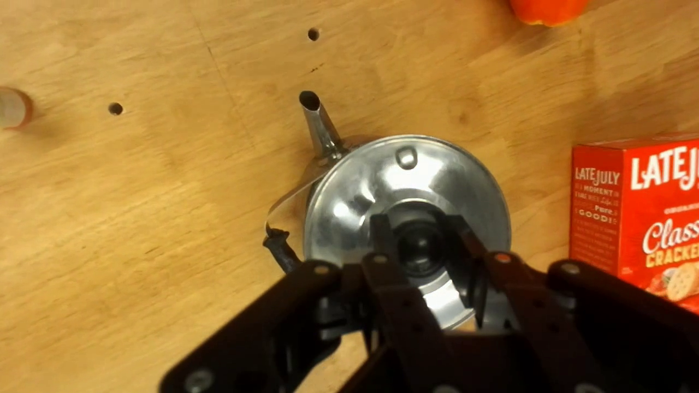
Question: is point (100, 210) more distant from the lens than point (626, 252)
Answer: no

Question: is point (543, 153) more distant from the lens than point (297, 204)
Answer: yes

Question: is point (81, 250) more distant from the lens than point (648, 260)
Answer: no

